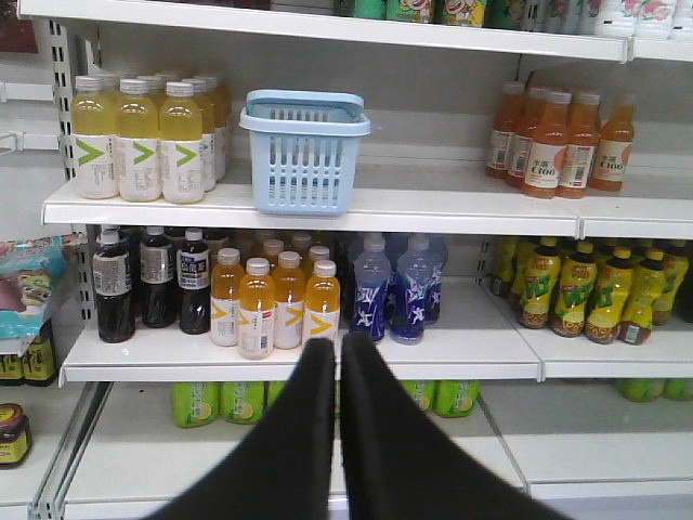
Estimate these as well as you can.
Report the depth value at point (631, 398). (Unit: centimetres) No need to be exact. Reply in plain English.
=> I'd estimate 136 cm.
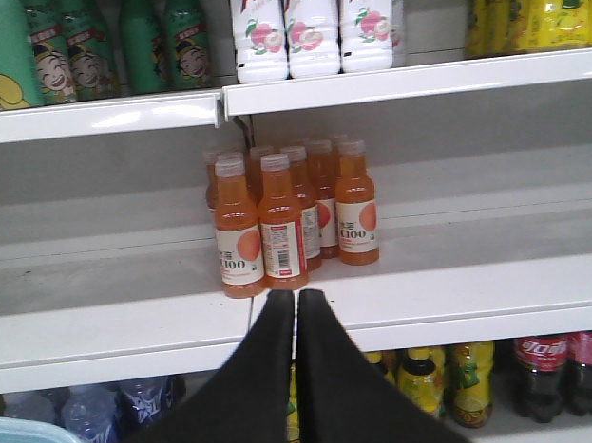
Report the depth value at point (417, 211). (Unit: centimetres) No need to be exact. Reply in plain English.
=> I'd estimate 90 cm.
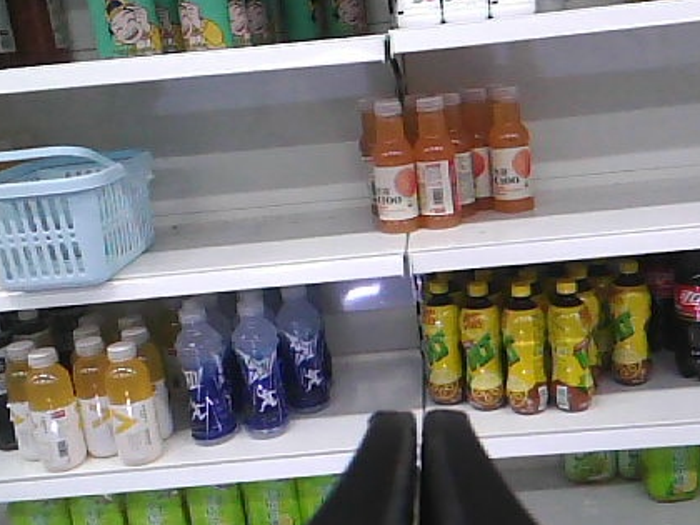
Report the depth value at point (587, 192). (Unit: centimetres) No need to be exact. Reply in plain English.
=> I'd estimate 137 cm.
